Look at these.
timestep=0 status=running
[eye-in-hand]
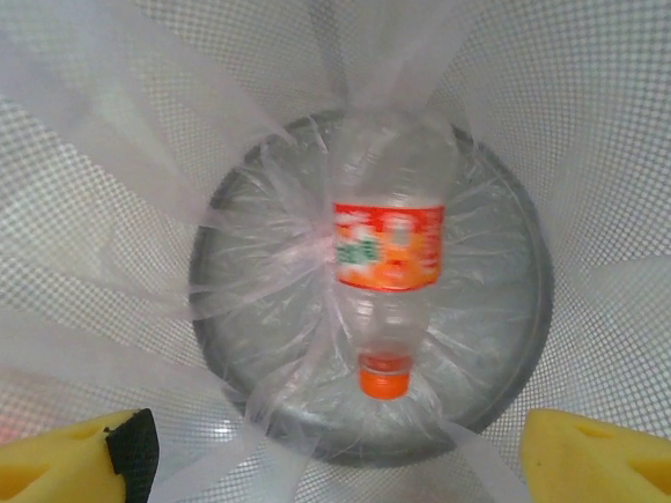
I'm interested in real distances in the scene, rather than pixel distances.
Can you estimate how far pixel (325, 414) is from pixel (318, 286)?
Roughly 81 mm.
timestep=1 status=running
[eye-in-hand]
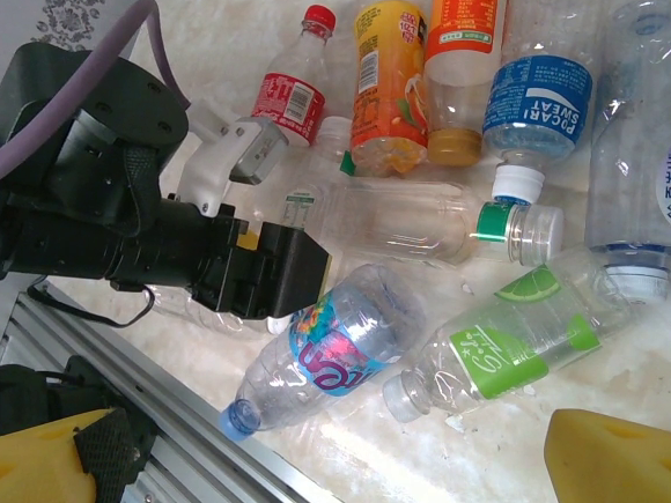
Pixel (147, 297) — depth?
Around 537 mm.
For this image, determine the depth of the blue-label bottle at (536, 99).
I'd estimate 281 mm.
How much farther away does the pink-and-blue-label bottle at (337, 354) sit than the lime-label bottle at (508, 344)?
by 48 mm
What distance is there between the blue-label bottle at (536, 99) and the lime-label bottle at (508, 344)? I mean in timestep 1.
152 mm
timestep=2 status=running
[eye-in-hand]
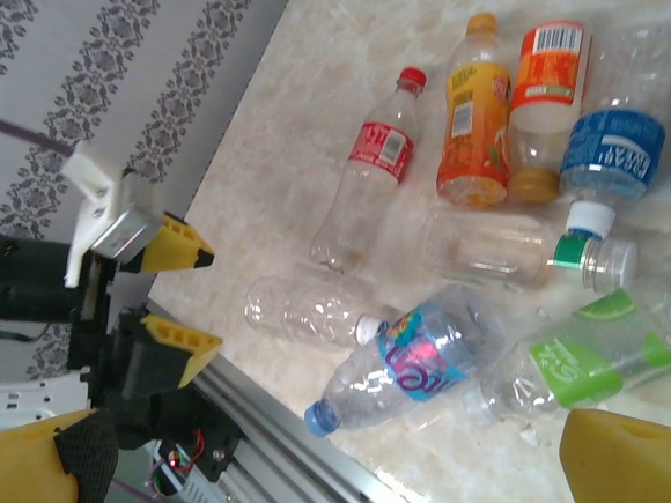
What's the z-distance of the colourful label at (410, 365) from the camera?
Somewhere near 353 mm.
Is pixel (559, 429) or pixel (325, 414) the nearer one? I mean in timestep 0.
Pixel (559, 429) is closest.
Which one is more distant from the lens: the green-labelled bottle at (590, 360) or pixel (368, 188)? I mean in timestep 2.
Farther: pixel (368, 188)
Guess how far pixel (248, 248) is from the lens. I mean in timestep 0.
Looks like 279 mm.
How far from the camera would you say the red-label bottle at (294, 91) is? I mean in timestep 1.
Roughly 411 mm.
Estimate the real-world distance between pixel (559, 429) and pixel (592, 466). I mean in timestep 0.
About 11 mm.
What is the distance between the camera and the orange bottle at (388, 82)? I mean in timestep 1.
The orange bottle at (388, 82) sits about 348 mm away.
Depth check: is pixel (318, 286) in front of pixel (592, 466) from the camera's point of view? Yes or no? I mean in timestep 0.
No.
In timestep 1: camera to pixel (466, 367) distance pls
273 mm or so.
